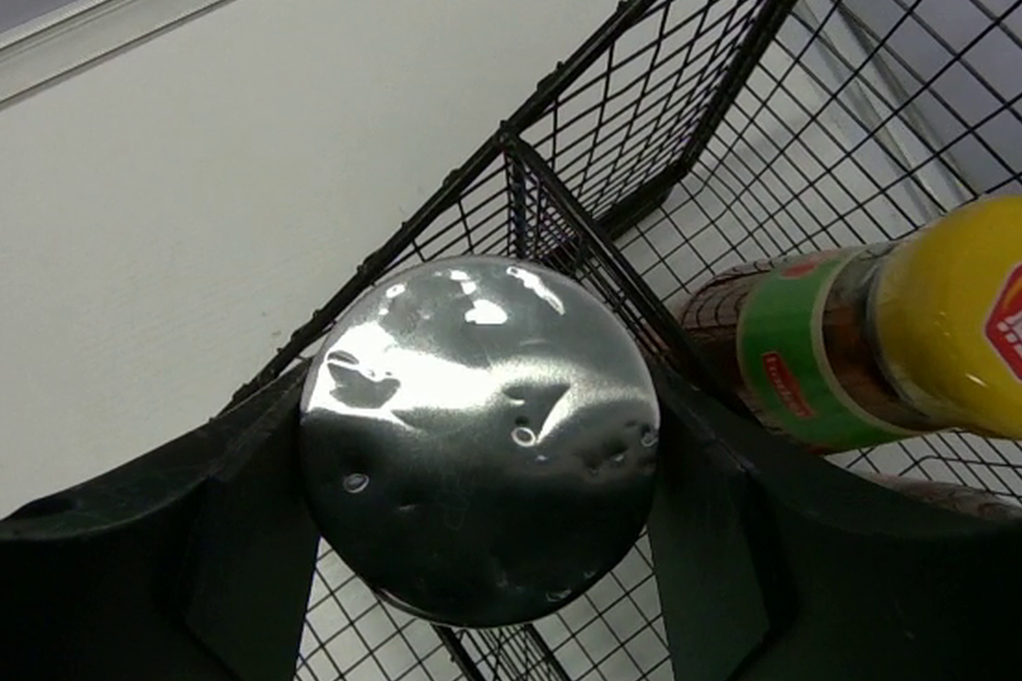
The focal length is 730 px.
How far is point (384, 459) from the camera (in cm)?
10.9
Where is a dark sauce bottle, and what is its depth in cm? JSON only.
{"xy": [897, 341], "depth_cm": 10.2}
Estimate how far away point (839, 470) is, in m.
0.09
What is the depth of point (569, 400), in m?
0.11
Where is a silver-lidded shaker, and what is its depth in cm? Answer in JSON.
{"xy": [480, 443], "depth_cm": 10.8}
